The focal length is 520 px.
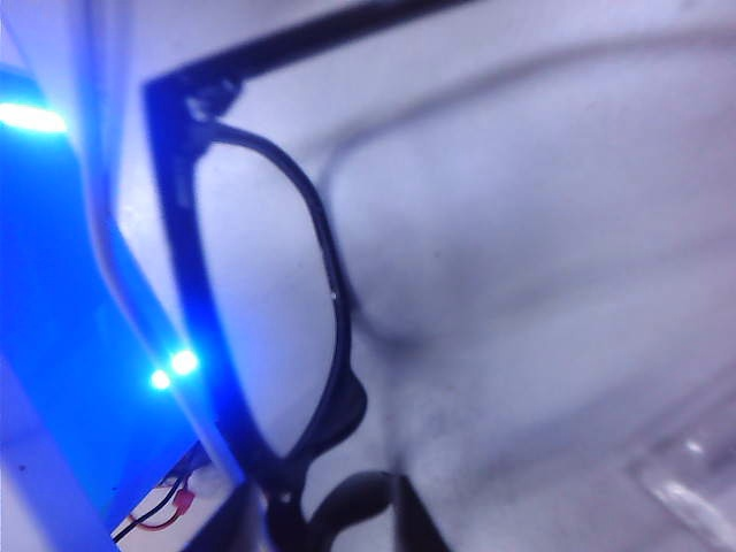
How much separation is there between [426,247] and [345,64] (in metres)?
0.044

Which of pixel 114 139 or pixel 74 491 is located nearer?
pixel 114 139

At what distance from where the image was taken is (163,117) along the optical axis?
0.129 metres

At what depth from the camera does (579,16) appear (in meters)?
0.102

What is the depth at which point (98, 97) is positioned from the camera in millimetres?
133

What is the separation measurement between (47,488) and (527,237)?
0.182m

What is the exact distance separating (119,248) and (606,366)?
0.408 feet

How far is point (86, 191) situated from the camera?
0.140m

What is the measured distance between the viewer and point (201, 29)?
122mm

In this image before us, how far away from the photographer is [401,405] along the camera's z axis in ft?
0.424

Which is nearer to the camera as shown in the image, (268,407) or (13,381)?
(268,407)

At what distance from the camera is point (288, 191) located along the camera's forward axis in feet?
0.410

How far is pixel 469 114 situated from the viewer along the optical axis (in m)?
0.111

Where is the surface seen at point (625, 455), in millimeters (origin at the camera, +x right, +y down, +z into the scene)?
(56, 41, 117)

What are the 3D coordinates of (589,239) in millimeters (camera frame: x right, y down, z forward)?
(45, -7, 110)

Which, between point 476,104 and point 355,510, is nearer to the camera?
point 476,104

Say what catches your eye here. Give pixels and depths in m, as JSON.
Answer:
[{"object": "temple", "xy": [335, 28], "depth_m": 0.114}]
